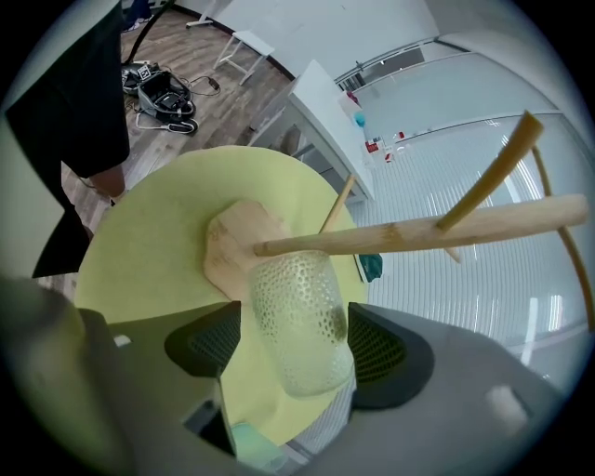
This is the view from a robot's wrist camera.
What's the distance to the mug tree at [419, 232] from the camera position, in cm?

6.9 cm

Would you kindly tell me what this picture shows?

A gripper is holding a translucent textured cup beside a wooden mug tree on a round yellow-green surface.

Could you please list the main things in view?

Gripper, translucent cup, wooden mug tree, round table

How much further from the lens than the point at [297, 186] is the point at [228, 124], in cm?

51.1 cm

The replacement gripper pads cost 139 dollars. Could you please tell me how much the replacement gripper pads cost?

The replacement gripper pads cost 139 dollars.

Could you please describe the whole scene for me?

A wide, rounded view shows a gripper with dark pads holding a see-through textured cup near a wooden stand with pegs. The stand rests on a round yellow-green surface. Around it are a wood-look floor, part of a person in dark clothing, some equipment with cables and a white table.

